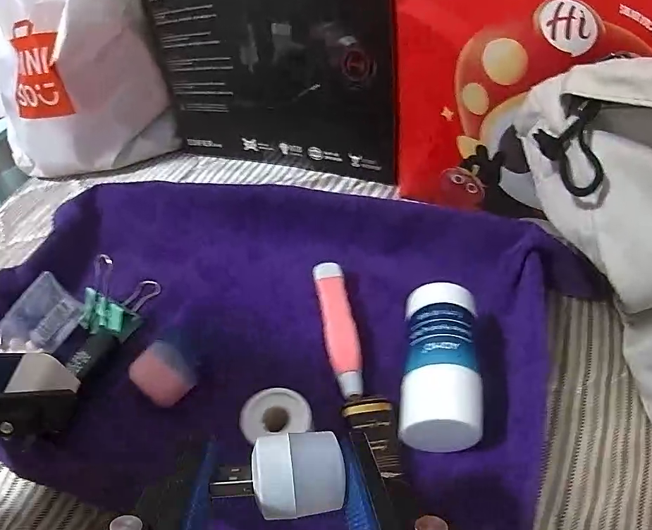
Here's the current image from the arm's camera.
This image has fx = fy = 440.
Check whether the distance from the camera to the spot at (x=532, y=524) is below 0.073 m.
no
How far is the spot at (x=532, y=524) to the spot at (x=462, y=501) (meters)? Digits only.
0.041
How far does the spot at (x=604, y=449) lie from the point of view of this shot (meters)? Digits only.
0.177
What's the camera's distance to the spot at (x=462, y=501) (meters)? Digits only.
0.162
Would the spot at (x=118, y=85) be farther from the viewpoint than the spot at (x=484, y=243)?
yes
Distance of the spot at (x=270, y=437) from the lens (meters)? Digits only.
0.105
